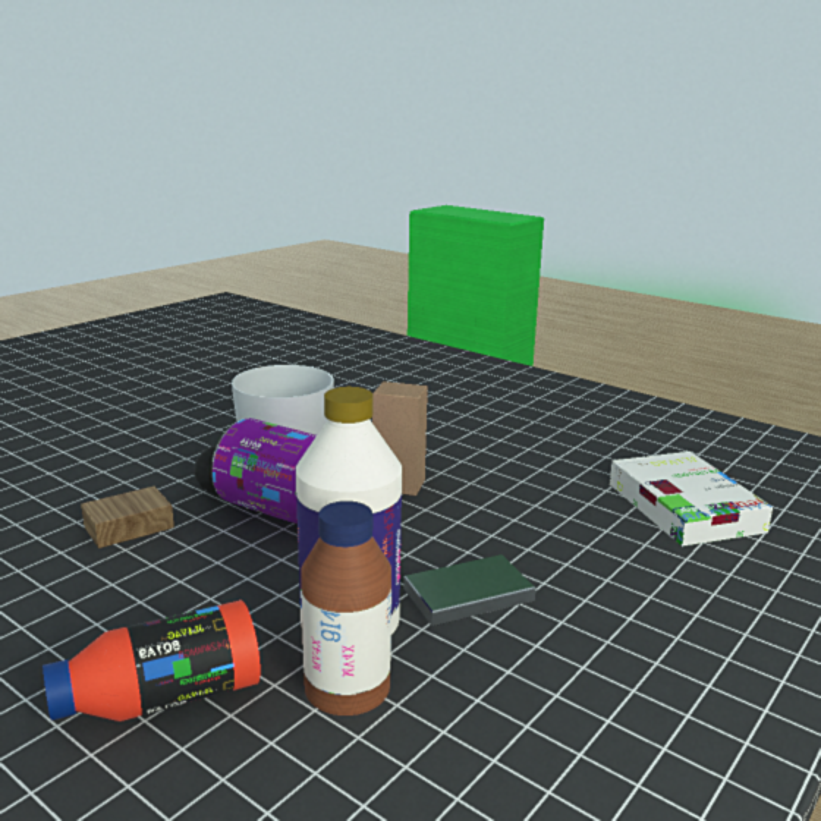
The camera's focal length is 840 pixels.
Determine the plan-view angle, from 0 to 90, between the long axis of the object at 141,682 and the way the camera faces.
Roughly 64 degrees
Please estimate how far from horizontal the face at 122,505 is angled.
Roughly 0 degrees
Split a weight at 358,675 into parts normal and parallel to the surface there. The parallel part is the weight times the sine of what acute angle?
Roughly 90 degrees
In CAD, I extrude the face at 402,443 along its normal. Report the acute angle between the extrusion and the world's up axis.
Roughly 90 degrees
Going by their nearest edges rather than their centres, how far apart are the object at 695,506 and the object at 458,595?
Roughly 150 millimetres
